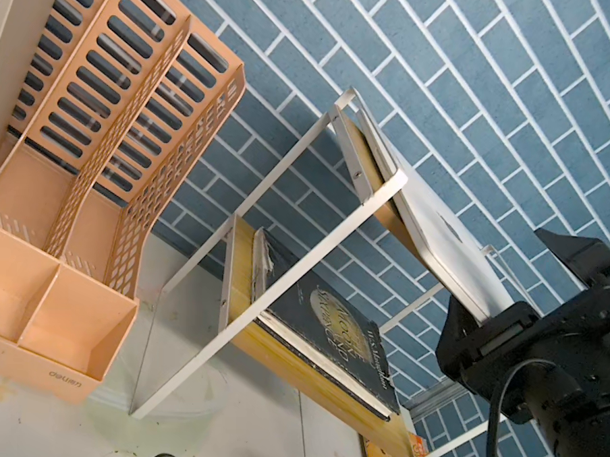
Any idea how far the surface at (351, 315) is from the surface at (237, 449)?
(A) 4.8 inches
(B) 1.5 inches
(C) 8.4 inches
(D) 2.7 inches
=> C
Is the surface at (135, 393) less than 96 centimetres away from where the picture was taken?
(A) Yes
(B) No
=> A
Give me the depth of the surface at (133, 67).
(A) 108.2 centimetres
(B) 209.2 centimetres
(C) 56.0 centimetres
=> C
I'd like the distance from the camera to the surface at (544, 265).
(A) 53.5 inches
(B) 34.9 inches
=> B
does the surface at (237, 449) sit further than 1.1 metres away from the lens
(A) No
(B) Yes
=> A
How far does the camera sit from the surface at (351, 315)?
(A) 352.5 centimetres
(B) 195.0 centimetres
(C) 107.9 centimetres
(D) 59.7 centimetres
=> D
